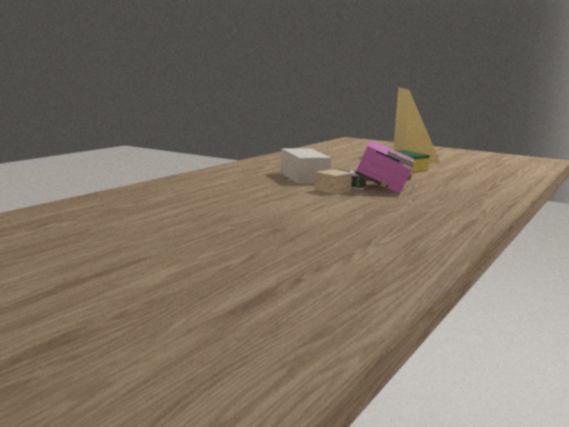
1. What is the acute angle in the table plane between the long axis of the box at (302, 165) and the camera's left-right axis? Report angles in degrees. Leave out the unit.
74
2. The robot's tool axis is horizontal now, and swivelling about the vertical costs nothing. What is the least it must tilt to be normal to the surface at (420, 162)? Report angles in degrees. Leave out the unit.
1
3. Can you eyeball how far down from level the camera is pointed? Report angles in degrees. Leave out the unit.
13
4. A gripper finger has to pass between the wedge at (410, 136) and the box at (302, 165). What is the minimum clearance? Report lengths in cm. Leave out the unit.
24.0
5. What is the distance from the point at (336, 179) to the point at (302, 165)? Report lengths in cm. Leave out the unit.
8.1
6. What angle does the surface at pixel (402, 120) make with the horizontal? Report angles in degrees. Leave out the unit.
90
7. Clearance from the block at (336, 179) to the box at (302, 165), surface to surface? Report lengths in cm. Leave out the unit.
2.7
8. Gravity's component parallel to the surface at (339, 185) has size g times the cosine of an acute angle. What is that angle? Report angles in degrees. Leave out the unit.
0
